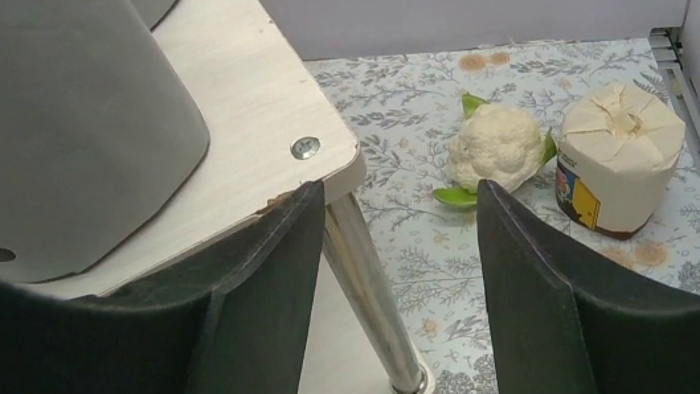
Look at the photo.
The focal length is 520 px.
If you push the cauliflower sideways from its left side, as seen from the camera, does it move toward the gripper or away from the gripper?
away from the gripper

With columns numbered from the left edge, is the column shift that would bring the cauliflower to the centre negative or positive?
negative

